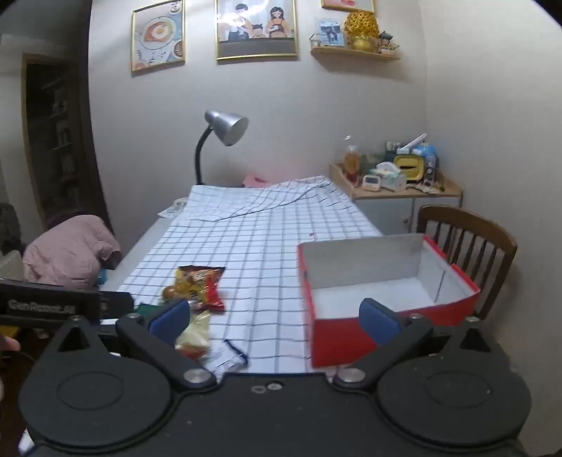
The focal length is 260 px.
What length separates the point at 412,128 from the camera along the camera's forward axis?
1.194m

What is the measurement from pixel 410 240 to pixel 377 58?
1.069 meters

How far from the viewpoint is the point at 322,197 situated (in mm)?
1033

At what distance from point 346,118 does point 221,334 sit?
1163 mm

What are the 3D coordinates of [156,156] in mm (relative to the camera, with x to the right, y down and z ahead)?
(-610, -424, 1190)

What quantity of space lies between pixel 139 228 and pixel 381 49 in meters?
1.595

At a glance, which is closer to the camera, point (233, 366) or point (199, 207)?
point (233, 366)

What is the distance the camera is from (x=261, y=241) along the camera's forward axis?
738 millimetres

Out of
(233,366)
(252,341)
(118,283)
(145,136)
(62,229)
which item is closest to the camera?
(233,366)

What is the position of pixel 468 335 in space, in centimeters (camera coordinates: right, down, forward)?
(6.9, 3.4, 7.1)

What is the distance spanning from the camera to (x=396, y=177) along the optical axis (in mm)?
1015

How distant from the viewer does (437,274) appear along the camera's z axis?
412 mm

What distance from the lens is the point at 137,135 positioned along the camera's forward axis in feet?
3.714

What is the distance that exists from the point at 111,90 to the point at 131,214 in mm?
709

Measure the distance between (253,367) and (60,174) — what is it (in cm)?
364.9

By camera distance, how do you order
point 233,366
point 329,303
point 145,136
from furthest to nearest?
point 145,136
point 329,303
point 233,366

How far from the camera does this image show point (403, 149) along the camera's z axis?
114.8 centimetres

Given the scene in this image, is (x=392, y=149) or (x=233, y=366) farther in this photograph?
(x=392, y=149)

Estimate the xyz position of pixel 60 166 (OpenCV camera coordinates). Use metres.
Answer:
(-2.791, -0.943, 2.424)

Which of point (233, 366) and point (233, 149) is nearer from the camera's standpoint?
point (233, 366)

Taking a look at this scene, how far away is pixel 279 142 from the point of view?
1.216 m

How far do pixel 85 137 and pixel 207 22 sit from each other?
2031 mm

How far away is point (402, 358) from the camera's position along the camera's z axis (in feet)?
0.210
